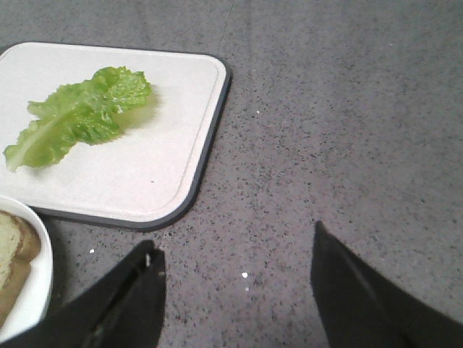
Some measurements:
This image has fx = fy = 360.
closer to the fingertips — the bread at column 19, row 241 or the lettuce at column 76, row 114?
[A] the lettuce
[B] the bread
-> B
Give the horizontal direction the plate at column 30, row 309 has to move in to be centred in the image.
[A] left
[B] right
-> B
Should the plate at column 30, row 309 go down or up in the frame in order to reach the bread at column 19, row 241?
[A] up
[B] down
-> A
